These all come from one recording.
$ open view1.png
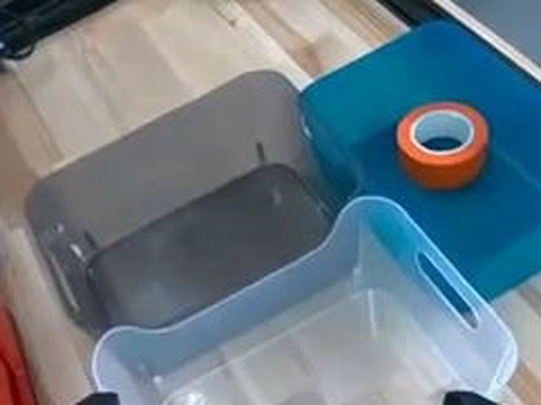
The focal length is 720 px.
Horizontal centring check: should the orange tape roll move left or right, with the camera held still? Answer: left
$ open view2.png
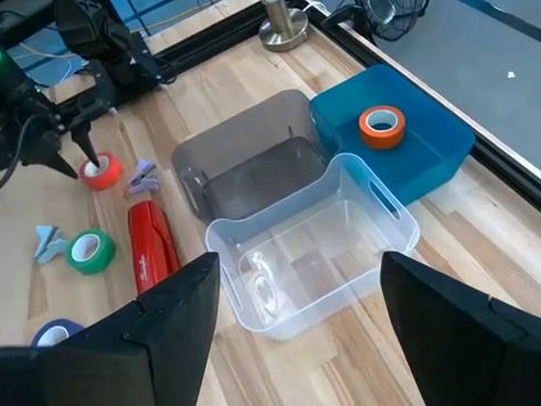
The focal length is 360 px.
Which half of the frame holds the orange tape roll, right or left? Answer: right
